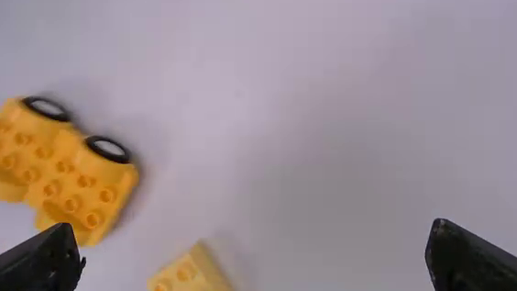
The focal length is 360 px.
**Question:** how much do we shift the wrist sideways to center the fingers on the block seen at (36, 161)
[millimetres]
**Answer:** 127 to the left

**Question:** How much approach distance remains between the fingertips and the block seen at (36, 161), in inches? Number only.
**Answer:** 4.1

